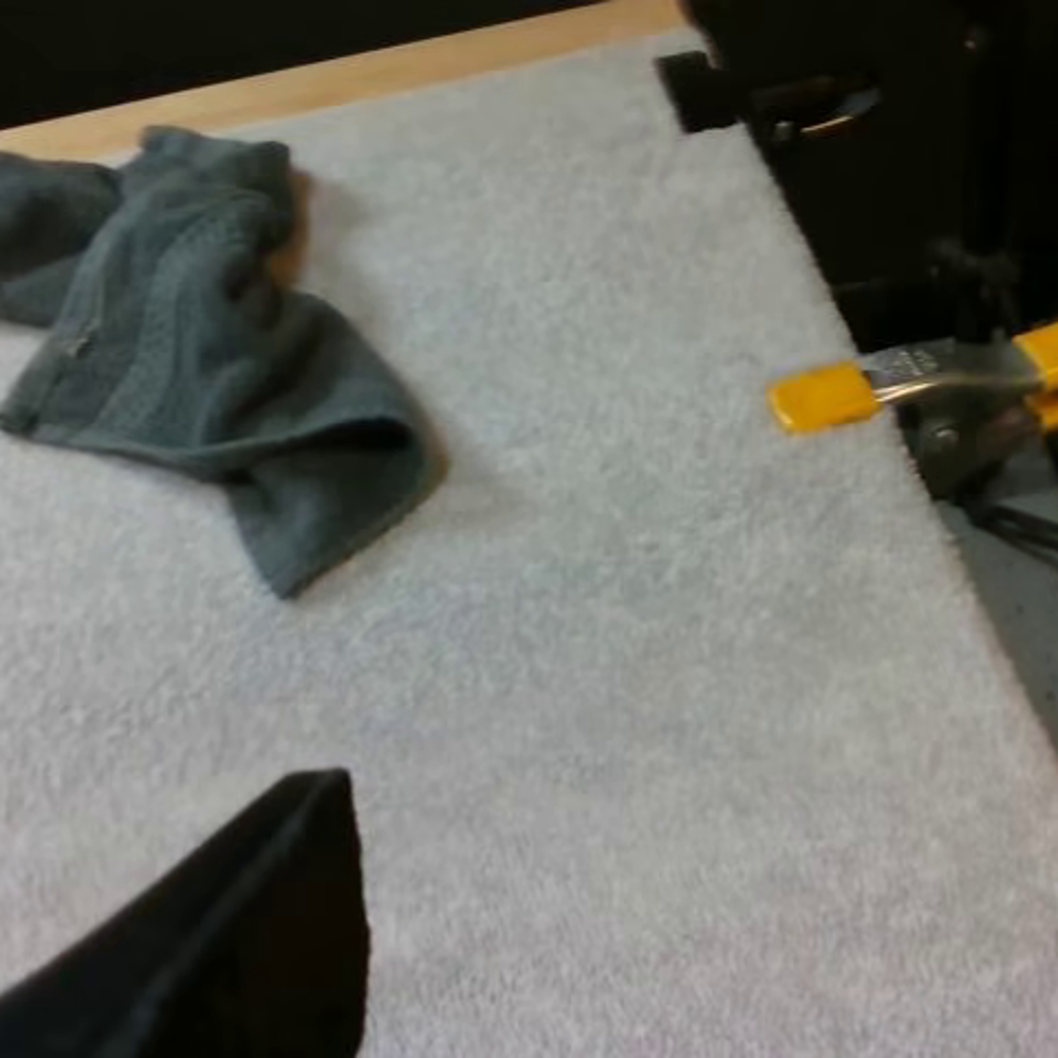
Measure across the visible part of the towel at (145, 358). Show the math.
Real size ≈ 12.5 cm
Edges: (6, 428), (280, 291)
Apparent size = √((280 - 6)² + (428 - 291)²) = 306 px
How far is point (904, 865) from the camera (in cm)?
36.6
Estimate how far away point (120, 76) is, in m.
0.826
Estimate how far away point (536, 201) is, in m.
0.644
